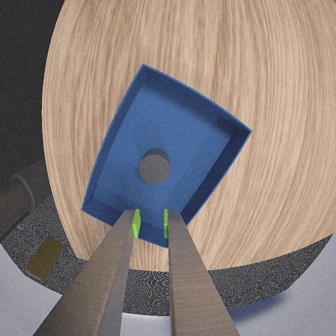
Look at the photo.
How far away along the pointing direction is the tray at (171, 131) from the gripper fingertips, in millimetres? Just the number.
120

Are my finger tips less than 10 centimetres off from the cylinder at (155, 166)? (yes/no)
Yes.

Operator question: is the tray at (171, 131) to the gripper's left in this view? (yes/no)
No.

